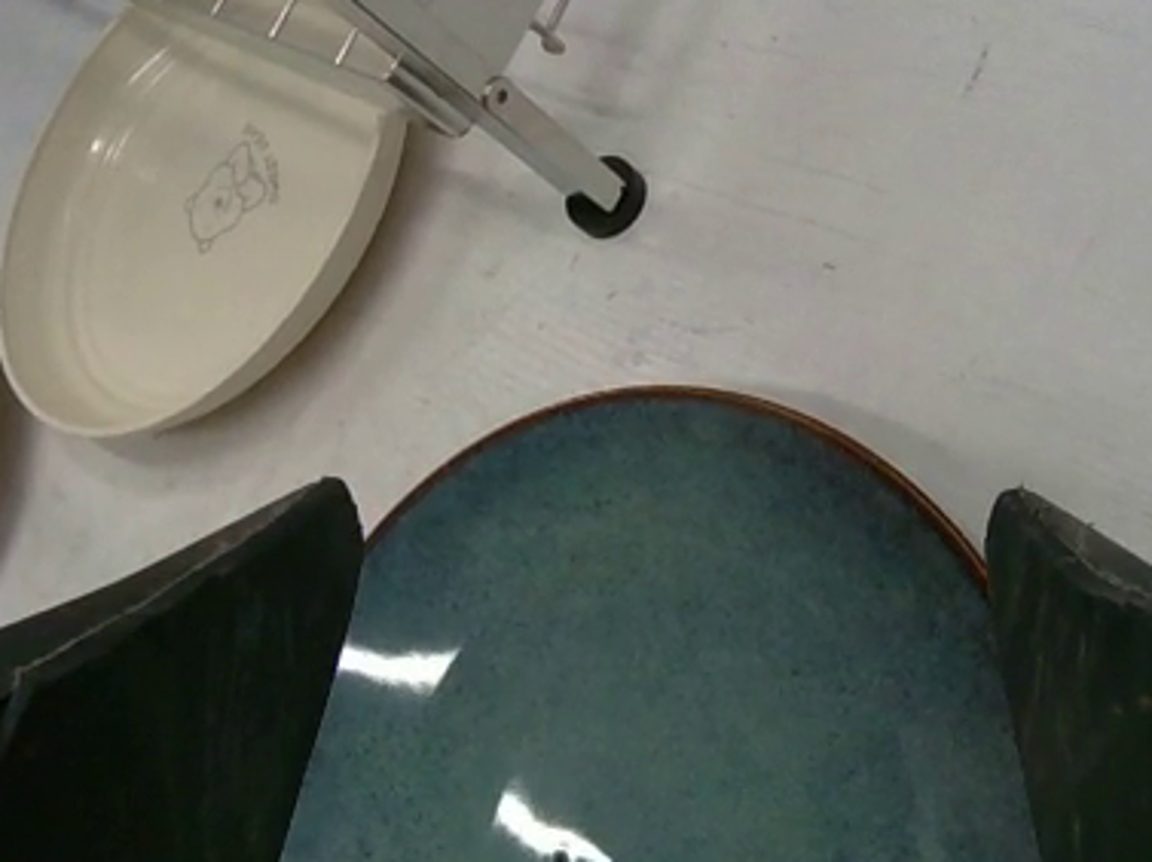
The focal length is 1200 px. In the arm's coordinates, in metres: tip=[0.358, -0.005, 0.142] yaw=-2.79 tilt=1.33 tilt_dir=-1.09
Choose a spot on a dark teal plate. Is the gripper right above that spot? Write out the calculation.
Dark teal plate: pixel (667, 756)
Where the gripper would land: (939, 664)
Offset right in the image ≈ -0.069 m
Offset up in the image ≈ -0.013 m
Image right, in the arm's axes = (cos(yaw), sin(yaw)) = (cos(-2.79), sin(-2.79)) = (-0.939, -0.344)
Image up, in the arm's axes = (-sin(yaw), cos(yaw)) = (0.344, -0.939)
Move = offset right · image right + offset up · image up = -0.069 · (-0.939, -0.344) + (-0.013) · (0.344, -0.939) = (0.060, 0.036) m
Goal = tip + move = (0.358, -0.005) + (0.060, 0.036) = (0.418, 0.031) m
Distance to move = √(0.060² + 0.036²) = 0.070 m
Lined up (within 0.02 m)? 0.070 ≥ 0.02, so no
